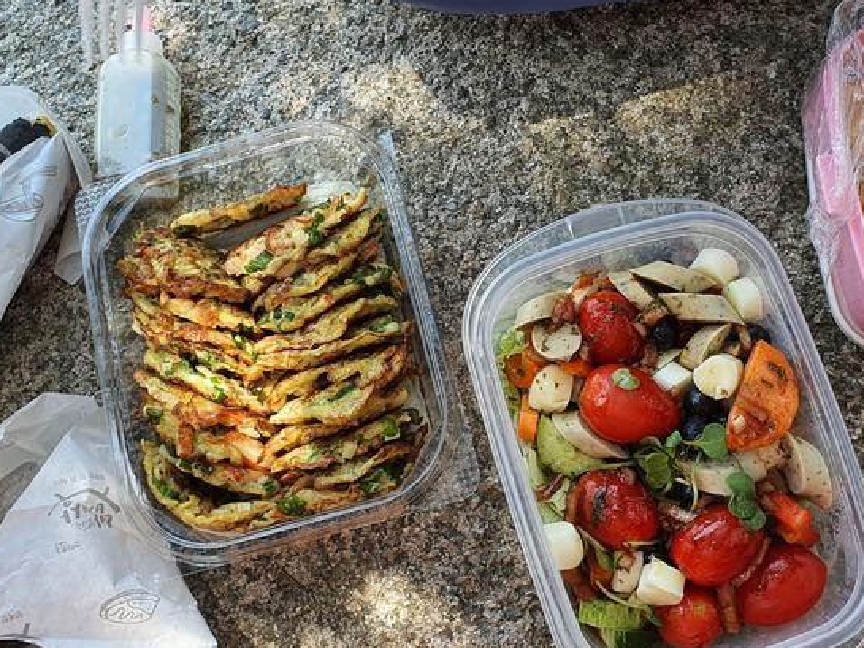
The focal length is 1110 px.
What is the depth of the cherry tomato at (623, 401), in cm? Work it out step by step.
Endpoints: (578, 407), (678, 407)
Actual span ≈ 3.3 cm
Span in pixels = 678 - 578 = 100 px
Depth = focal length * actual span / span in pixels = 1110 * 3.3 / 100 = 36.6 cm
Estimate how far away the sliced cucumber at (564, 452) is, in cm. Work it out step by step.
Endpoints: (541, 418), (593, 468)
Actual span ≈ 2.5 cm
Span in pixels = sqrt((593 - 541)^2 + (468 - 418)^2) = 72 px
Depth = focal length * actual span / span in pixels = 1110 * 2.5 / 72 = 38.5 cm
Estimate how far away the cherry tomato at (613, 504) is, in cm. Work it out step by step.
Endpoints: (567, 510), (657, 510)
Actual span ≈ 2.9 cm
Span in pixels = 657 - 567 = 90 px
Depth = focal length * actual span / span in pixels = 1110 * 2.9 / 90 = 35.8 cm
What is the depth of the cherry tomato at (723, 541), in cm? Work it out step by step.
Endpoints: (692, 583), (761, 531)
Actual span ≈ 2.8 cm
Span in pixels = sqrt((761 - 692)^2 + (583 - 531)^2) = 86 px
Depth = focal length * actual span / span in pixels = 1110 * 2.8 / 86 = 36.1 cm
